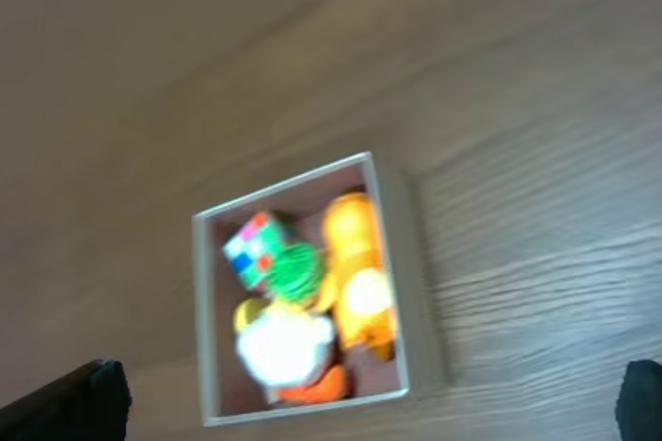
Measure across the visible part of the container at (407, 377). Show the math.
Actual span ≈ 21.0 cm
Edges: (197, 307), (422, 269)
Apparent span = √((422 - 197)² + (307 - 269)²) = 228 px
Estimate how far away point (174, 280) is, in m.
0.629
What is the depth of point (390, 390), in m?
0.464
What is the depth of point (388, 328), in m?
0.423
